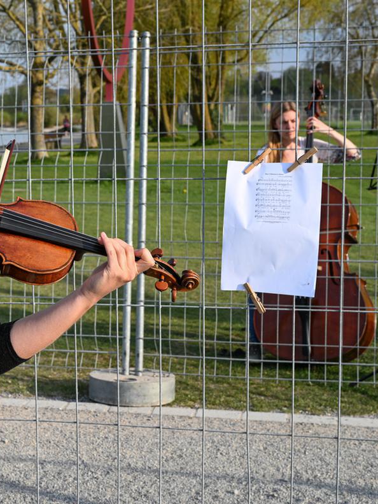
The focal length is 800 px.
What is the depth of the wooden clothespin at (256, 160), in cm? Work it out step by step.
Endpoints: (271, 147), (244, 174)
Physical span ≈ 12.6 cm
Apparent span = √((271 - 244)² + (174 - 147)²) = 38 px
Distance from the camera = focal length · physical span / apparent span = 800 · 12.6 / 38 = 265.3 cm
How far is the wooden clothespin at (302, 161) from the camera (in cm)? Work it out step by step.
Endpoints: (287, 172), (317, 148)
Physical span ≈ 12.1 cm
Apparent span = √((317 - 287)² + (172 - 148)²) = 38 px
Distance from the camera = focal length · physical span / apparent span = 800 · 12.1 / 38 = 254.7 cm
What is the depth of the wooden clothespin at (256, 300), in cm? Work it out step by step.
Endpoints: (246, 282), (263, 314)
Physical span ≈ 10.6 cm
Apparent span = √((263 - 246)² + (314 - 282)²) = 36 px
Distance from the camera = focal length · physical span / apparent span = 800 · 10.6 / 36 = 235.6 cm
